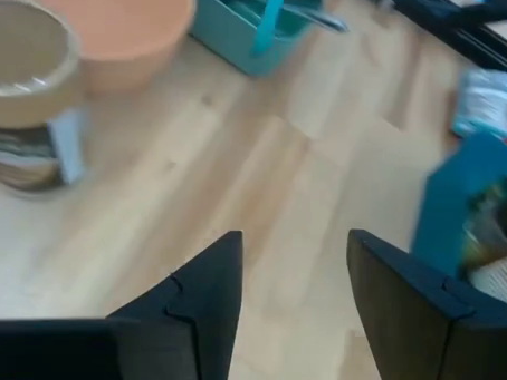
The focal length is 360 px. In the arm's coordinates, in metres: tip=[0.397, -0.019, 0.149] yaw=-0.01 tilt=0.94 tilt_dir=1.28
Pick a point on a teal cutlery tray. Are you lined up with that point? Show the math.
Teal cutlery tray: at (227, 20)
Where the gripper would land if lowered vertically: (200, 330)
Error right in the image: about -0.012 m (measured in the arm's xy plane; from this camera angle, the point appears right of the landing spot)
Error up in the image: about 0.235 m
Image right, in the arm's axes = (cos(yaw), sin(yaw)) = (cos(-0.01), sin(-0.01)) = (1.000, -0.010)
Image up, in the arm's axes = (-sin(yaw), cos(yaw)) = (0.010, 1.000)
Move = error right * image right + error up * image up = -0.012 * (1.000, -0.010) + 0.235 * (0.010, 1.000) = (-0.010, 0.235) m
Goal = tip + move = (0.397, -0.019) + (-0.010, 0.235) = (0.387, 0.216) m
Distance to move = sqrt((-0.010)^2 + 0.235^2) = 0.235 m
Lined up (within 0.02 m)? 0.235 >= 0.02, so no
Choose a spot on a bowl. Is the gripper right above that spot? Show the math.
Bowl: at (130, 15)
Where the gripper would land if lowered vertically: (200, 330)
Error right in the image: about -0.089 m
Error up in the image: about 0.235 m
Image right, in the arm's axes = (cos(yaw), sin(yaw)) = (cos(-0.01), sin(-0.01)) = (1.000, -0.010)
Image up, in the arm's axes = (-sin(yaw), cos(yaw)) = (0.010, 1.000)
Move = error right * image right + error up * image up = -0.089 * (1.000, -0.010) + 0.235 * (0.010, 1.000) = (-0.087, 0.236) m
Goal = tip + move = (0.397, -0.019) + (-0.087, 0.236) = (0.310, 0.217) m
Distance to move = sqrt((-0.087)^2 + 0.236^2) = 0.252 m
Lined up (within 0.02 m)? 0.252 >= 0.02, so no
